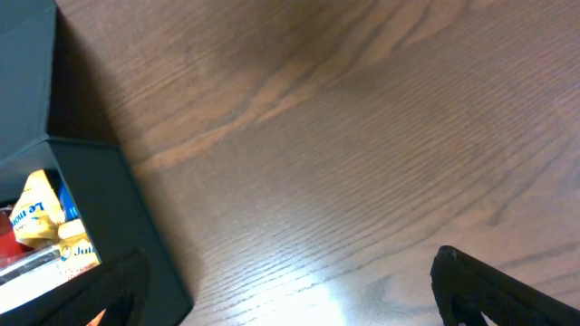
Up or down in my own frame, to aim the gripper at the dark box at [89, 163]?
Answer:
It's down.
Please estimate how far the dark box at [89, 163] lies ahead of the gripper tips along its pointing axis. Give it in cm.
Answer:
15 cm in the pointing direction.
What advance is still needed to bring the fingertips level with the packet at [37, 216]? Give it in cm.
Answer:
Roughly 14 cm ahead of the tips.
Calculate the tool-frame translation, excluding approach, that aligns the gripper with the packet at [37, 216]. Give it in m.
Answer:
Move 0.22 m to the left and 0.08 m down.
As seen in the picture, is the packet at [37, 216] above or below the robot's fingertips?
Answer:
The packet at [37, 216] appears above the robot's fingertips in the picture.
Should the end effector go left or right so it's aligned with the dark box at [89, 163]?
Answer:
left
